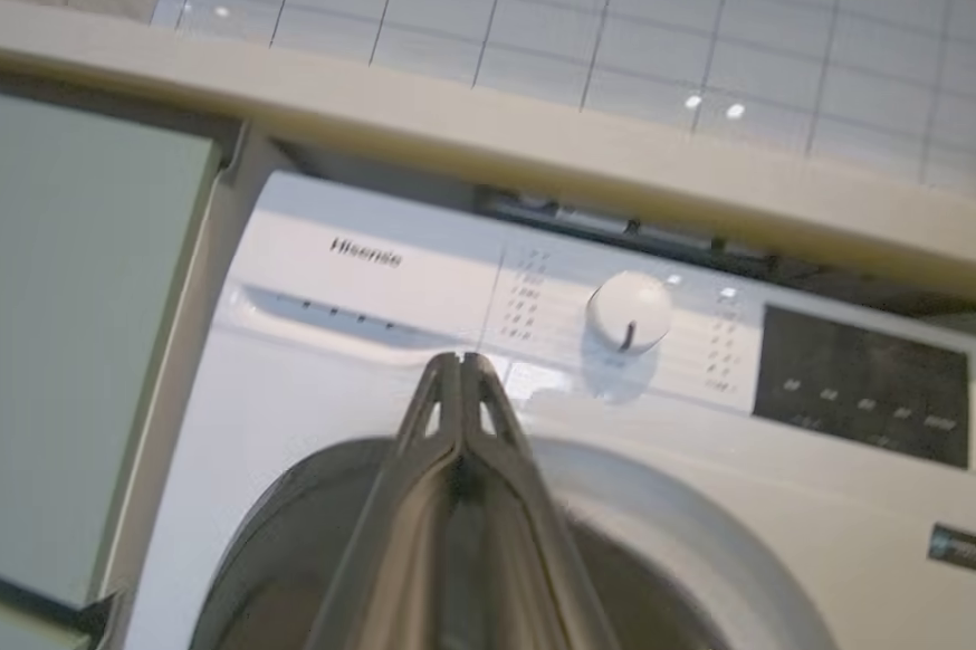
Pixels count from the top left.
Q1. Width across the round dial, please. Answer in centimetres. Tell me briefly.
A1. It's about 5.5 cm across.

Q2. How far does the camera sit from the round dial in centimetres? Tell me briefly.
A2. 35.7 cm from the camera.

